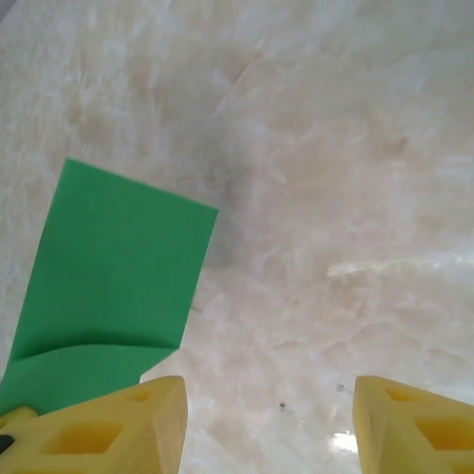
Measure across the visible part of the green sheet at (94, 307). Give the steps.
Real size ≈ 9.0 cm
Opposite edges: (27, 288), (181, 333)
Size in the image = sqrt((181 - 27)^2 + (333 - 288)^2) = 160 px
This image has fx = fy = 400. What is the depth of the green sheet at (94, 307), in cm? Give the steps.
Distance = focal length * real size / size in the image = 400 * 9.0 / 160 = 22.5 cm
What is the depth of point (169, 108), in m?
0.35
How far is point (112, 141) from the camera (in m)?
0.41
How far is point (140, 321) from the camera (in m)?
0.22
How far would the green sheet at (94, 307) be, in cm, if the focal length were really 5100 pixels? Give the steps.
Distance = focal length * real size / size in the image = 5100 * 9.0 / 160 = 286.9 cm
